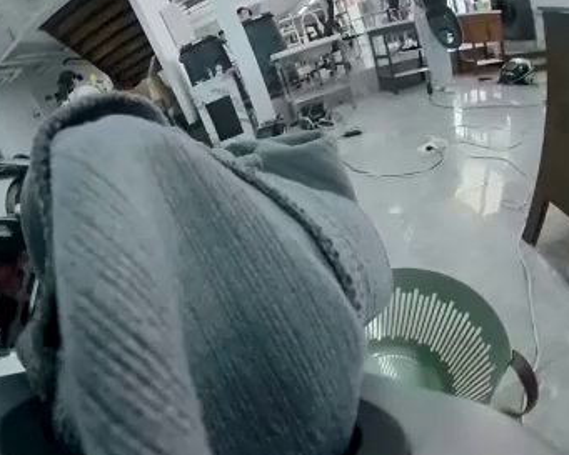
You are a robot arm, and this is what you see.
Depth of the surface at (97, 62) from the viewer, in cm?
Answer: 300.3
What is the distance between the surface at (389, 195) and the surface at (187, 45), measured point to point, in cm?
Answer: 274.7
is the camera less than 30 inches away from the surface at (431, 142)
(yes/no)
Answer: No
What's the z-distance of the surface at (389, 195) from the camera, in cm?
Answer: 126.7
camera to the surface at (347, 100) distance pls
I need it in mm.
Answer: 2777
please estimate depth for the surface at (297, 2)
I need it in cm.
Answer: 598.2
